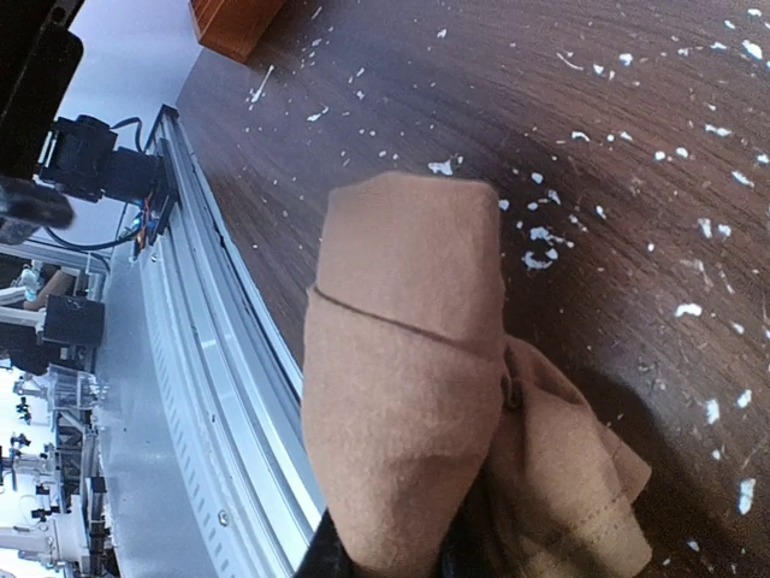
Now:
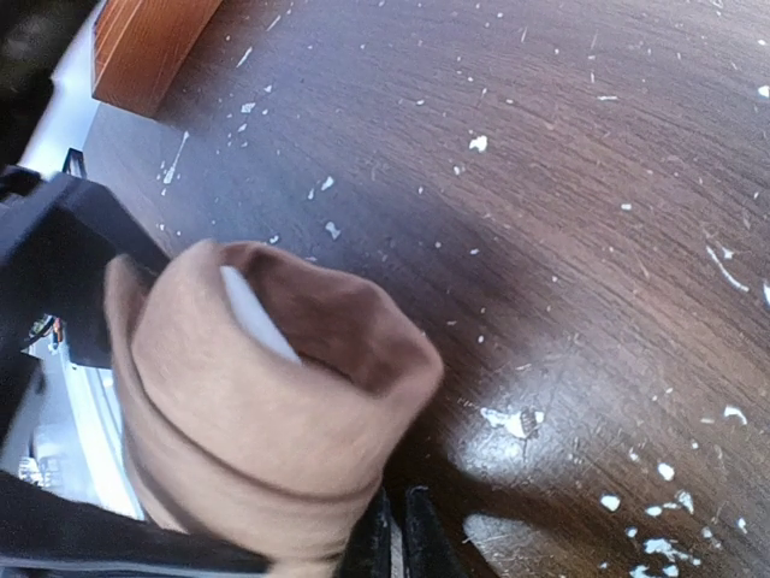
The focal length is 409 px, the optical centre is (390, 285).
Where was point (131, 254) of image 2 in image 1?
moved
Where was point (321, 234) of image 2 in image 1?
[354, 99]
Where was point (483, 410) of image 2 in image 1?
[430, 165]
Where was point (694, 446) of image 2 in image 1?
[555, 159]
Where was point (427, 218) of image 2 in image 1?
[411, 75]
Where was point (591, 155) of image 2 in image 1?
[498, 27]
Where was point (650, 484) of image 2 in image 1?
[529, 189]
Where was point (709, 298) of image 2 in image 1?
[559, 78]
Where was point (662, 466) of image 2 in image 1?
[535, 175]
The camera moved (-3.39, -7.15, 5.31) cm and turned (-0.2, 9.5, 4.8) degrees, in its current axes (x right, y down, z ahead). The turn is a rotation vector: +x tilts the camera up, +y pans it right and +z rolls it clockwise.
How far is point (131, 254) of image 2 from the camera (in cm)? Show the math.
Match in image 1: it moved, so can't triangulate
Estimated depth: about 9.4 cm
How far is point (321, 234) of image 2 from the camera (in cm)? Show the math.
Match in image 1: (354, 99)
Lens distortion: too large to triangulate
Estimated depth: about 12.3 cm
